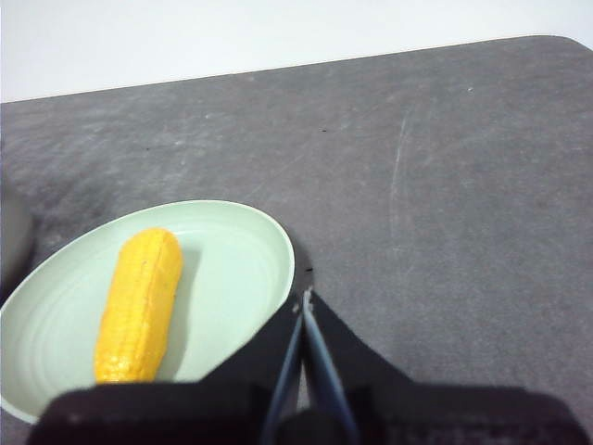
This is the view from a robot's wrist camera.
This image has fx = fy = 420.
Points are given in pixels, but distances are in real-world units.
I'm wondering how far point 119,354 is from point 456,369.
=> Straight line: 18cm.
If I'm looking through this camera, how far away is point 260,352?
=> Approximately 9cm.
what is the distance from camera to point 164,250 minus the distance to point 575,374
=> 8cm farther.
